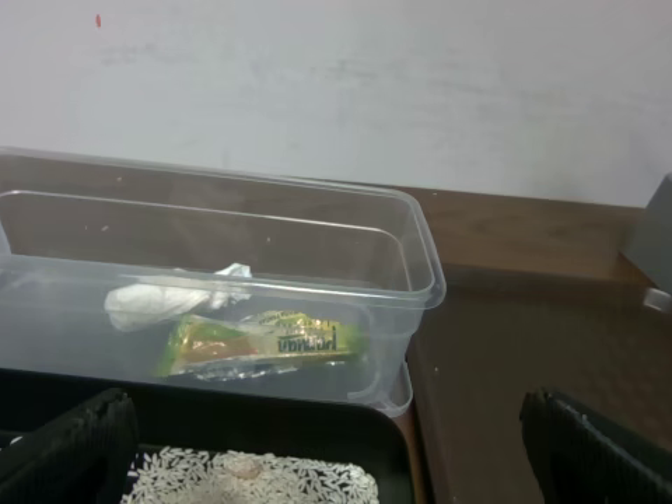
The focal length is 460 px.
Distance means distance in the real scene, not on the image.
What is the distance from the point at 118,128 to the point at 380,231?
387 millimetres

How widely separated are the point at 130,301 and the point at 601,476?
0.771 ft

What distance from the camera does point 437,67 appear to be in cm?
54.7

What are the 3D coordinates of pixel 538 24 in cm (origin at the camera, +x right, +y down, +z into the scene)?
(23.7, -26.7, 53.3)

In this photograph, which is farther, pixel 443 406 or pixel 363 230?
pixel 363 230

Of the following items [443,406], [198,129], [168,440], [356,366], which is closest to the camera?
[168,440]

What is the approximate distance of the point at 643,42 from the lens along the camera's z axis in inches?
21.77

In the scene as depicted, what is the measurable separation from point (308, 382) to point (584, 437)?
227mm

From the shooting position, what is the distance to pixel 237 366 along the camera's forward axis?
28.2cm

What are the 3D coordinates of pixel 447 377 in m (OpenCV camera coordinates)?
(0.080, 0.090, 0.329)

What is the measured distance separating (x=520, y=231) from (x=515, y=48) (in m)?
0.219

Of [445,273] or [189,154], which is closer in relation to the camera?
[445,273]

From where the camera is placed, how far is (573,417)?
7.7cm

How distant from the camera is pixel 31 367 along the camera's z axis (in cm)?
27.7

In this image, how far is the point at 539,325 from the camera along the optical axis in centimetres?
39.6

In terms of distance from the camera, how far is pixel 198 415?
0.813 ft

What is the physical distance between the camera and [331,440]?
0.254 m

